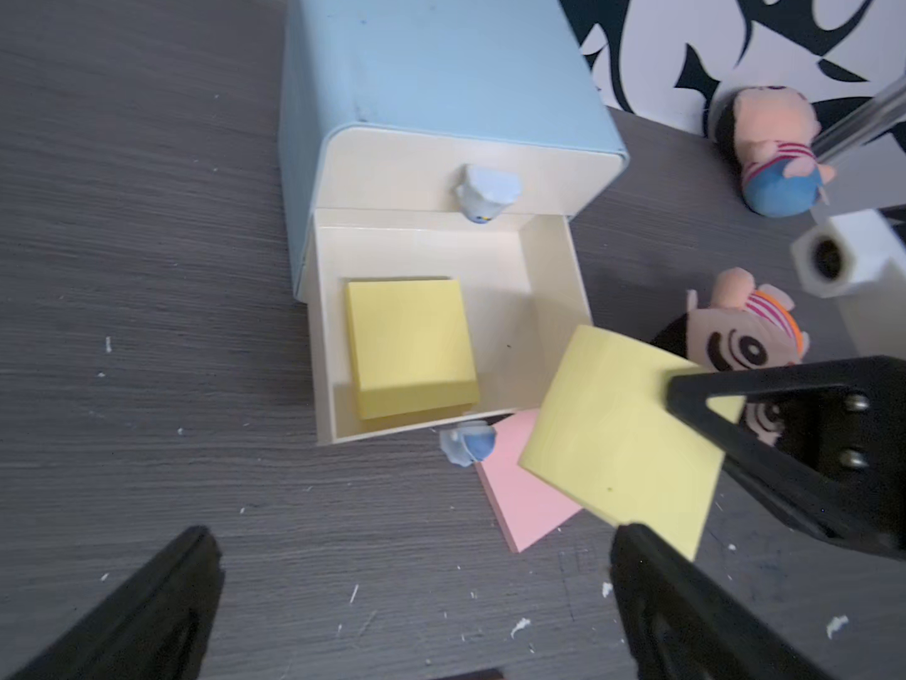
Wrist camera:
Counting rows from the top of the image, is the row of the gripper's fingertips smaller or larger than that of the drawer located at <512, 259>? larger
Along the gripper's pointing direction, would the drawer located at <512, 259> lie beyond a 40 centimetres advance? no
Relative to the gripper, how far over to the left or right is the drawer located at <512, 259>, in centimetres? right by 7.8 centimetres
